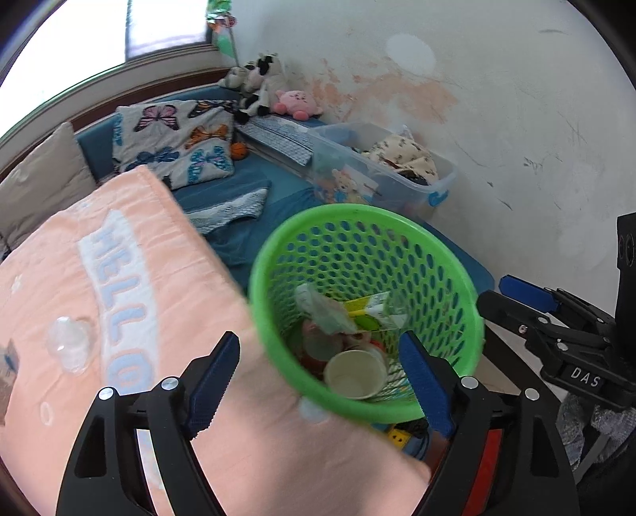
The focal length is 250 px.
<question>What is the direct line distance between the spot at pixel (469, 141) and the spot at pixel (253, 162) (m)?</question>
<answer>0.896 m</answer>
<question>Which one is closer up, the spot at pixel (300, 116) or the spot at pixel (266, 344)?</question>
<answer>the spot at pixel (266, 344)</answer>
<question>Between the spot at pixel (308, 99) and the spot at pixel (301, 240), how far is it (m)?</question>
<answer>0.941 m</answer>
